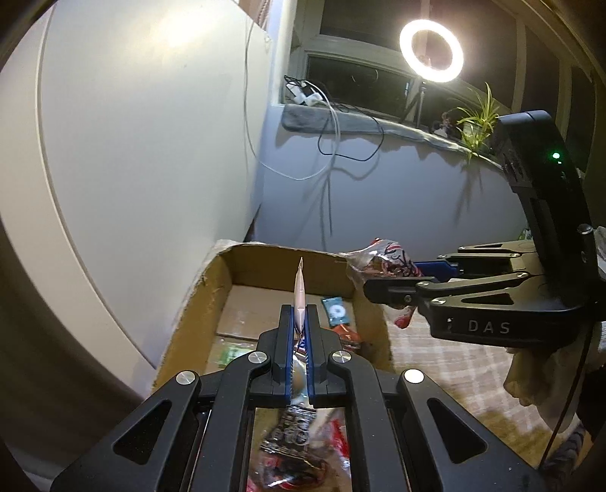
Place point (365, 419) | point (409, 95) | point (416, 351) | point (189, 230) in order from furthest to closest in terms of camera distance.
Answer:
point (409, 95) → point (189, 230) → point (416, 351) → point (365, 419)

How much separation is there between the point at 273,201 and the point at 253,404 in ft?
2.361

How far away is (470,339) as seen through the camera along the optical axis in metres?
0.073

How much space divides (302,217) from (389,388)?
2.382 ft

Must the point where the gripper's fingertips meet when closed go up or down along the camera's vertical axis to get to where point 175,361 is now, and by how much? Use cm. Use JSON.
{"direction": "down", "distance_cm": 5.1}

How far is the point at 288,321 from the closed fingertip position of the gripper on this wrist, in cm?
2.4

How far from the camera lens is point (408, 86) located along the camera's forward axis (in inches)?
40.55

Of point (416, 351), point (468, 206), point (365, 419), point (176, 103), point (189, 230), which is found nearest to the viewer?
point (365, 419)

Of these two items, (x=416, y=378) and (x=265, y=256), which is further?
(x=265, y=256)

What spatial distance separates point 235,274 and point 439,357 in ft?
0.896

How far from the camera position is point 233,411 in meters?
0.051

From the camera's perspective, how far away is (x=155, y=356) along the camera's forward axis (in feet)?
0.642

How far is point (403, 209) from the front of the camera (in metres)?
0.719

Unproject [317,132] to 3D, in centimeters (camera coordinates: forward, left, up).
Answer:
(59.9, -5.4, 33.8)

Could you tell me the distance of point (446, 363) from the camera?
21.7 cm

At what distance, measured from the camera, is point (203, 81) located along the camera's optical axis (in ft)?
0.682

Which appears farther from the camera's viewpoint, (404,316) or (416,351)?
(416,351)

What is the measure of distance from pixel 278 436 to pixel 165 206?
22.4cm

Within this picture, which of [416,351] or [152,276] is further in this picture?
[416,351]

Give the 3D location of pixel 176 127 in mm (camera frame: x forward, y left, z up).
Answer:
(189, 125, 126)

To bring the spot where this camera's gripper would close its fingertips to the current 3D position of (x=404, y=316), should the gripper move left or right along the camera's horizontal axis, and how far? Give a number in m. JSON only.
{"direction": "right", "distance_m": 0.073}

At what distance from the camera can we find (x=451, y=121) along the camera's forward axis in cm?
101.8

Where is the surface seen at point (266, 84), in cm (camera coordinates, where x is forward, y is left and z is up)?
(49.1, 8.5, 43.4)

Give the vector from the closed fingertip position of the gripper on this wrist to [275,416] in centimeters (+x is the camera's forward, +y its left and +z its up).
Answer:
(0.2, 1.6, -8.1)

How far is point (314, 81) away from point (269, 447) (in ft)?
4.927

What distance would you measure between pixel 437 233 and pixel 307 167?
1.741 feet

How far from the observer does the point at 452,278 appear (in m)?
0.143
